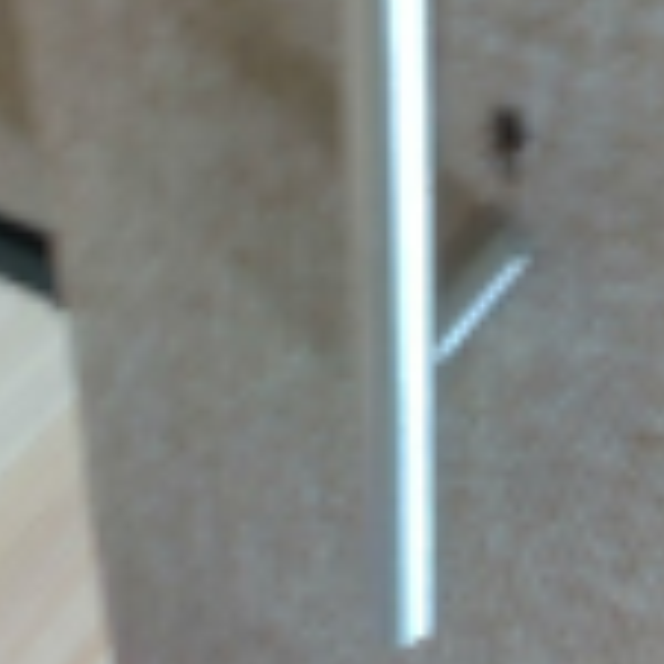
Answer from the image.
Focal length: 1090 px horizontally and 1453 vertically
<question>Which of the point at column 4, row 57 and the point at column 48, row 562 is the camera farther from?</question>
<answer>the point at column 48, row 562</answer>
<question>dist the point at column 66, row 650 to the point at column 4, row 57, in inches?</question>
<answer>around 13.1 inches</answer>
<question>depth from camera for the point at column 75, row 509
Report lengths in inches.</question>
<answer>around 24.9 inches</answer>
